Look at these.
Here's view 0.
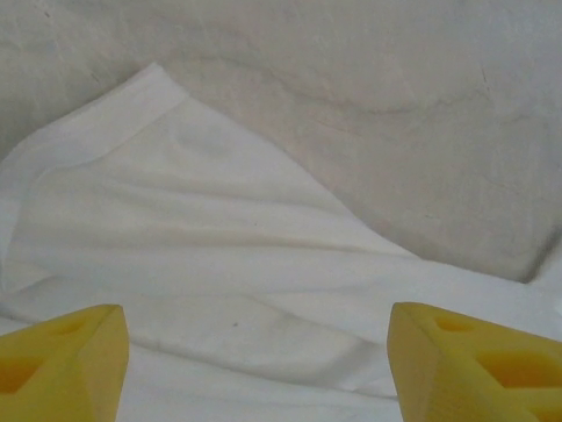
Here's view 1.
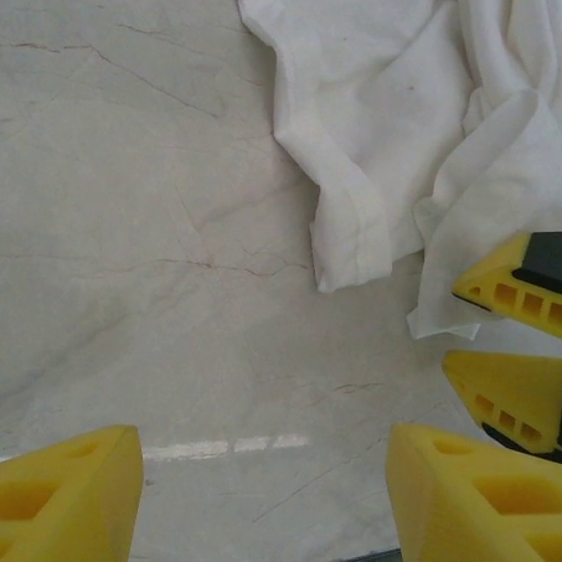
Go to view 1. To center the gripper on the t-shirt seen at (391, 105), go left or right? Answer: Right.
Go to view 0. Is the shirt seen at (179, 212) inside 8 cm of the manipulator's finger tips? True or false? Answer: False.
